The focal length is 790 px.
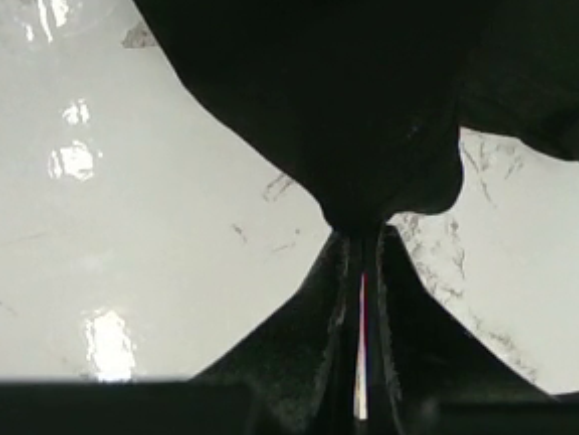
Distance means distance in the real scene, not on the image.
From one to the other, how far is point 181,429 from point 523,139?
20.0 cm

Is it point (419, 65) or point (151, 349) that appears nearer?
point (419, 65)

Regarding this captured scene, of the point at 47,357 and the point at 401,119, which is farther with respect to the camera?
the point at 47,357

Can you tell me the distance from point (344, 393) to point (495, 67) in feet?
0.456

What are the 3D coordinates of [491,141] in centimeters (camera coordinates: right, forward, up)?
(5.8, 22.1, 2.2)

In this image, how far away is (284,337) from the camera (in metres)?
0.096

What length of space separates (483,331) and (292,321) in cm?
17.1

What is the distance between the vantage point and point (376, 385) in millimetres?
83

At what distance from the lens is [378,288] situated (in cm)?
11.2

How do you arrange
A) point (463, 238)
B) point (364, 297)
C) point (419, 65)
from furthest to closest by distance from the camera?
point (463, 238) > point (419, 65) > point (364, 297)

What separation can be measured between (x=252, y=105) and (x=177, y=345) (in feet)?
0.275

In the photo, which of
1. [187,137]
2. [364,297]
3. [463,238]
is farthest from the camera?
[463,238]

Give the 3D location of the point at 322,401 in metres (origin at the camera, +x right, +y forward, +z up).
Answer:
(0.003, 0.074, -0.017)

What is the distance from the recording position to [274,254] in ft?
0.768

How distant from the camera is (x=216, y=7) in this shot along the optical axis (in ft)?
0.642

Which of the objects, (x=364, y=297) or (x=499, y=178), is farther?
(x=499, y=178)

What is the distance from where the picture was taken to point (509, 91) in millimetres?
203

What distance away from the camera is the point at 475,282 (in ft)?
0.812

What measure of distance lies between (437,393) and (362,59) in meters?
0.127

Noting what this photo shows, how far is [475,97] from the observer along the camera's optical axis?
0.662ft

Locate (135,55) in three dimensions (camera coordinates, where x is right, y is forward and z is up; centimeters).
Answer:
(-3.8, 19.9, 4.1)

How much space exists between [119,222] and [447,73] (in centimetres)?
9.9

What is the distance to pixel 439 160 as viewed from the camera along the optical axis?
0.664 ft
